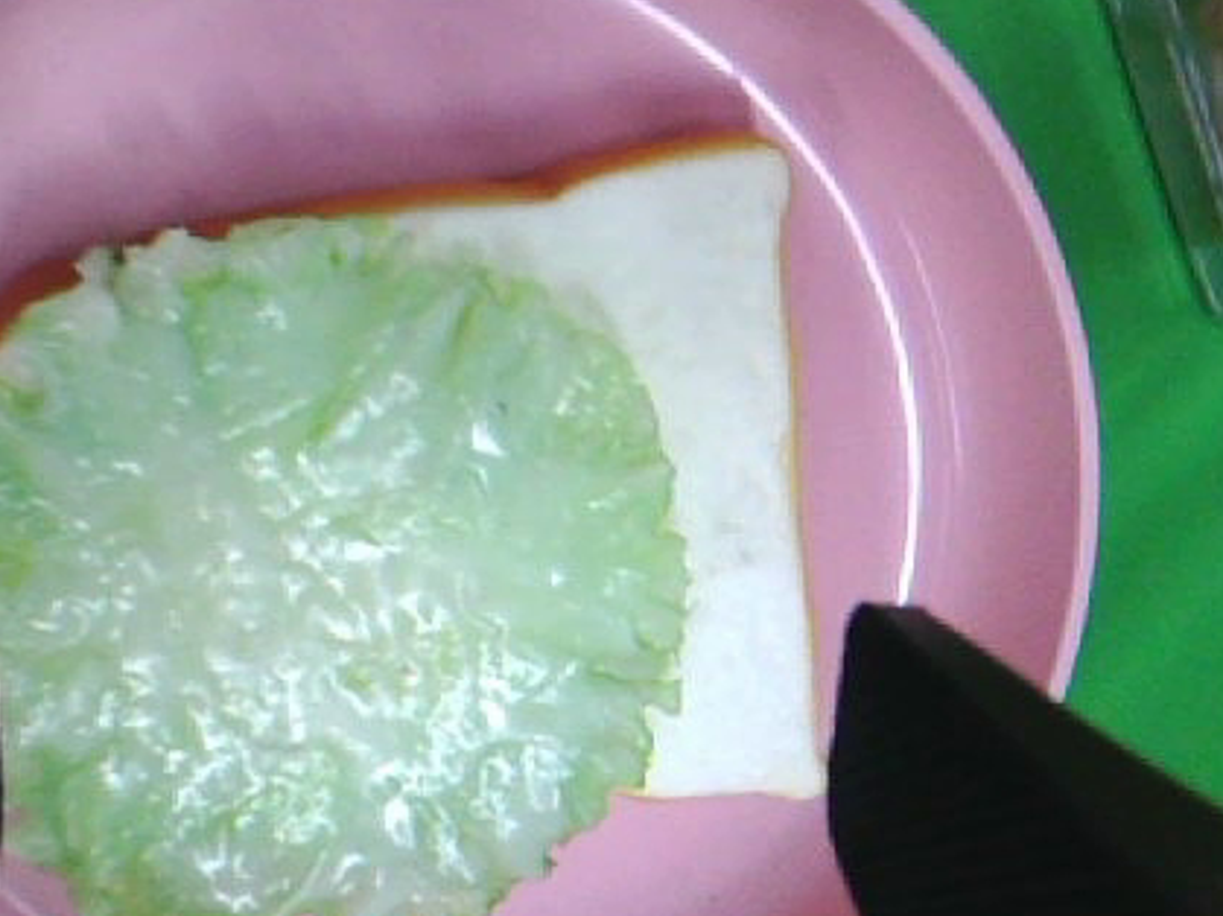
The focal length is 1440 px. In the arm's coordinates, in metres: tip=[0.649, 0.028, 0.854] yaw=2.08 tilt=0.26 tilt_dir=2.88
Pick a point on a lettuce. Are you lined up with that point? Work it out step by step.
Lettuce: at (319, 602)
Going straight down, the gripper lands at: (291, 452)
Gap right in the picture ≈ 0.005 m
Gap up in the picture ≈ -0.024 m
Picture right, in the arm's axes = (cos(yaw), sin(yaw)) = (cos(2.08), sin(2.08)) = (-0.487, 0.873)
Picture up, in the arm's axes = (-sin(yaw), cos(yaw)) = (-0.873, -0.487)
Move = gap right * picture right + gap up * picture up = 0.005 * (-0.487, 0.873) + (-0.024) * (-0.873, -0.487) = (0.019, 0.016) m
Target = tip + move = (0.649, 0.028) + (0.019, 0.016) = (0.668, 0.044) m
Length of the move = sqrt(0.019^2 + 0.016^2) = 0.025 m
Lined up (within 0.02 m)? 0.025 >= 0.02, so no
